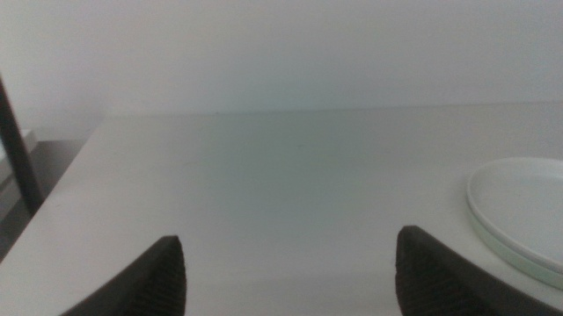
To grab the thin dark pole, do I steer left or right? Left.
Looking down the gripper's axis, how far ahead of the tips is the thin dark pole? Roughly 27.7 cm.
